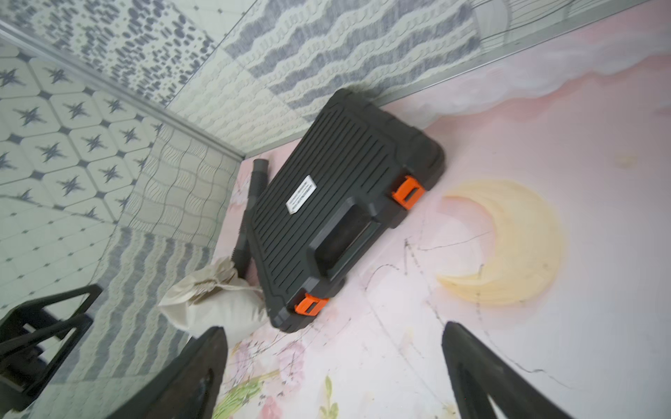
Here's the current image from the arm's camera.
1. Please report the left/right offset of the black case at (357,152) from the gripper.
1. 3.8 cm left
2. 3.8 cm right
2
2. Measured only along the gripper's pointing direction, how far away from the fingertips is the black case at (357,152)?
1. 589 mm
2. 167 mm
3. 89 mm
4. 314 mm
4
